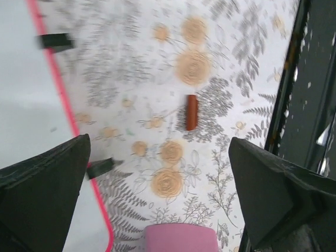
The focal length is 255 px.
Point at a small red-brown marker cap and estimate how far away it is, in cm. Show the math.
Position in the image: (191, 112)
Edges: (192, 94), (192, 130)
Apparent size = 130 - 94 = 36 px
Physical size ~ 4.2 cm
Depth = focal length * physical size / apparent size = 255 * 4.2 / 36 = 29.8 cm
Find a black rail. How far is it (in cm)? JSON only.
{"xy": [335, 74], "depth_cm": 30.8}
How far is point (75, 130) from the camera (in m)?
0.28
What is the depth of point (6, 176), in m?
0.09
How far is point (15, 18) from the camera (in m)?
0.24
